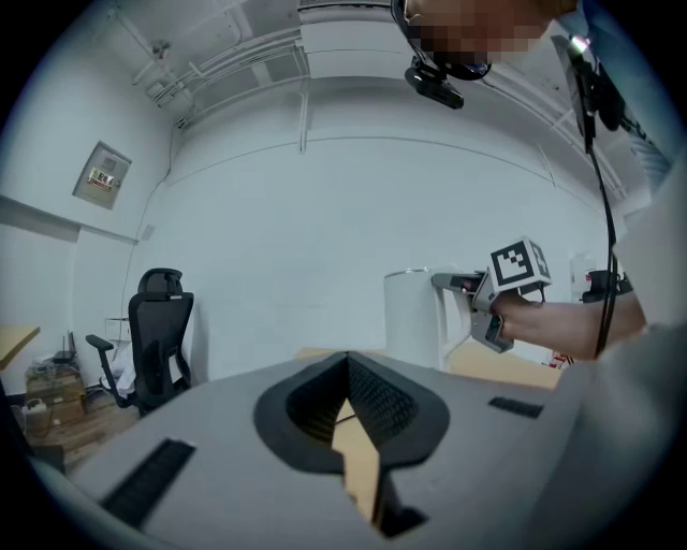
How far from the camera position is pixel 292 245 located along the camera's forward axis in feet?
2.87

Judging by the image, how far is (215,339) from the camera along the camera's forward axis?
85.1 centimetres

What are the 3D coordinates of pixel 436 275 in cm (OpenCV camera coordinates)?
(18.4, 0.1, 30.2)

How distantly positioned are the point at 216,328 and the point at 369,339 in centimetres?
96.0

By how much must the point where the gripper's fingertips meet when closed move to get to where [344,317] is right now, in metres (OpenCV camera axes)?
(-0.012, 0.167, 0.715)

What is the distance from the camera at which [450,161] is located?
86.5 cm

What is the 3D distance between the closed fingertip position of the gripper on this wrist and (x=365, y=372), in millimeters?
23

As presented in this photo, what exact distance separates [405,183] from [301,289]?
0.87 meters

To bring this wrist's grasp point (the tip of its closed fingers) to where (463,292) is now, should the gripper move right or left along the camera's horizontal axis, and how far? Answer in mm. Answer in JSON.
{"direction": "right", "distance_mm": 197}

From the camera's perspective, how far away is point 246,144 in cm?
97.8

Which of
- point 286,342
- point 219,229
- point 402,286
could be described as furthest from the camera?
point 219,229

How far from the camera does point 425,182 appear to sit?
86.3 cm

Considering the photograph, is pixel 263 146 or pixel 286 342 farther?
pixel 263 146

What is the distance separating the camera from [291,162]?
927mm

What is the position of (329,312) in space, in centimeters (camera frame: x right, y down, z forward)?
(-8.3, 19.4, 83.1)

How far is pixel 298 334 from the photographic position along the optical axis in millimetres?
828

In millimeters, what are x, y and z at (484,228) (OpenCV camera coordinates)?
(884, -297, 818)

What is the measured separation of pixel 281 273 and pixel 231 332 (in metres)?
0.51

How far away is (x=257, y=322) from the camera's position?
846 mm

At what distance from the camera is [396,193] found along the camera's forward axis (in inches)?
34.11

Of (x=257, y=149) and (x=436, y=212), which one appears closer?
(x=436, y=212)

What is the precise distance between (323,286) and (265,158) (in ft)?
3.31

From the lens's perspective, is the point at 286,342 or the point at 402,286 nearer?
the point at 402,286

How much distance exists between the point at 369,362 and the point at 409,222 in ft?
2.95

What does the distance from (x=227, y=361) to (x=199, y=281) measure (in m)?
0.57

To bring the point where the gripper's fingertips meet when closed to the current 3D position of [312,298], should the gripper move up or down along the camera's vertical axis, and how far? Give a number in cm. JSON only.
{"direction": "down", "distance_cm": 6.9}

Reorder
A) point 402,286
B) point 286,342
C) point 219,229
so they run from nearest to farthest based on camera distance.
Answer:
point 402,286 → point 286,342 → point 219,229
